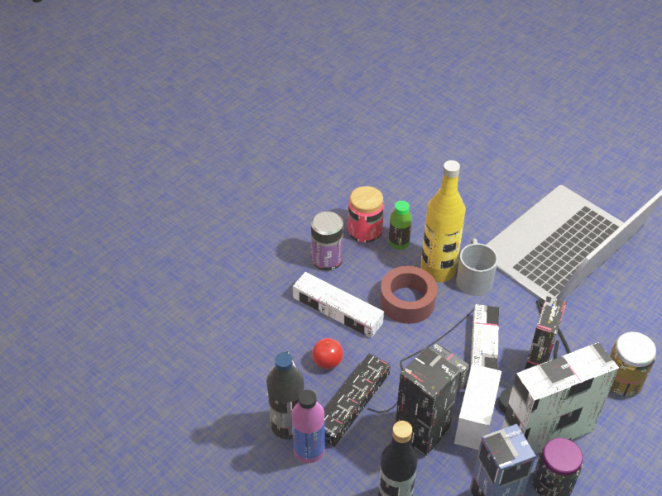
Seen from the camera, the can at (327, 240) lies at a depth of 1.89 m.
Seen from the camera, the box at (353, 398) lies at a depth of 1.71 m.
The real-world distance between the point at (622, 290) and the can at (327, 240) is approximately 0.63 m.
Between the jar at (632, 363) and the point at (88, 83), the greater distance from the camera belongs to the point at (88, 83).
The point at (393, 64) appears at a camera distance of 2.45 m.
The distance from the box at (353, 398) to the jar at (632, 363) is 0.51 m.
